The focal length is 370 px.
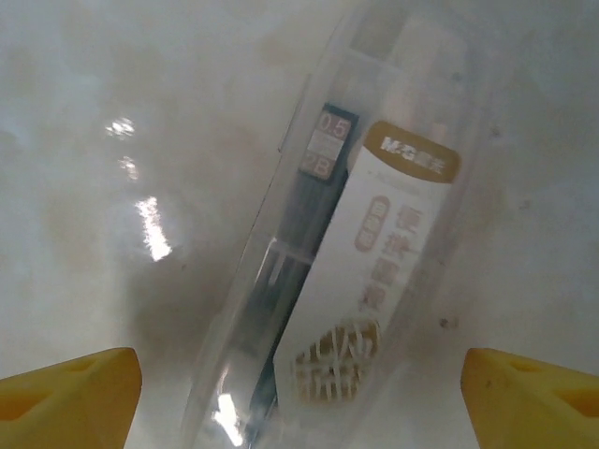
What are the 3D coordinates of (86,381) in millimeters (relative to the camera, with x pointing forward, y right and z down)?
(72, -42, 30)

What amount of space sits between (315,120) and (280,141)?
0.036ft

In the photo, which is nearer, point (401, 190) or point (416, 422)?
point (401, 190)

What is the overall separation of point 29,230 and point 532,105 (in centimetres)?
14.1

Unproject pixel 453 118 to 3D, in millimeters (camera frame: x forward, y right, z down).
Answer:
(95, 40, -29)

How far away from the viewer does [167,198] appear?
101mm

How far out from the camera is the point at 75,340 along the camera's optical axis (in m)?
0.107

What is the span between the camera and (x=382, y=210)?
3.24 inches

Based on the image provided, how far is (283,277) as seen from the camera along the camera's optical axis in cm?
10.0

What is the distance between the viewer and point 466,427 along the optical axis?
108 mm

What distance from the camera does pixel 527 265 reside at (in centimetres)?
10.0

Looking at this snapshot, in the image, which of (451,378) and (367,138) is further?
(451,378)

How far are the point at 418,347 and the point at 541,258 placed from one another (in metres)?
0.042

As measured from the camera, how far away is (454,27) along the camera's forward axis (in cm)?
9.2

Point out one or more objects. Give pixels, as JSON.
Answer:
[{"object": "clear lead-refill packet", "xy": [346, 253]}]

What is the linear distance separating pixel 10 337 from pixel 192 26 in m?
0.103

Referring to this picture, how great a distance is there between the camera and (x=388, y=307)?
8.5 cm
